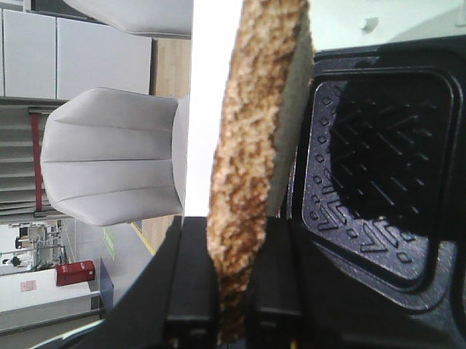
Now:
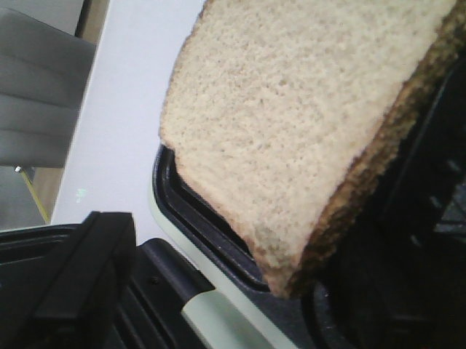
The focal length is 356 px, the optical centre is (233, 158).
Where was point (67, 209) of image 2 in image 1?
hidden
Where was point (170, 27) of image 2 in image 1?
hidden
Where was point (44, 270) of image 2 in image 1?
on the gripper
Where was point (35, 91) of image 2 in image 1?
[133, 152]
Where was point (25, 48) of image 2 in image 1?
[119, 118]
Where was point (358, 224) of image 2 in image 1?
on the gripper
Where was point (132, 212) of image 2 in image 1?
hidden
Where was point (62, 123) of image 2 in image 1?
[160, 174]
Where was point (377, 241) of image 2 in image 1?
on the gripper
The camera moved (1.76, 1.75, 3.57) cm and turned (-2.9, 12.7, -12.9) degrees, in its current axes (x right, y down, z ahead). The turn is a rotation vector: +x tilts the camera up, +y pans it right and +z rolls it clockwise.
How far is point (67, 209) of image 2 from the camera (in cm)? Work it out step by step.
Same point in image 1: hidden, so can't triangulate
Depth by eye: about 47.2 cm
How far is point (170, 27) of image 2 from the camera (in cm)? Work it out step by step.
Same point in image 1: hidden, so can't triangulate
Depth by eye: about 34.8 cm
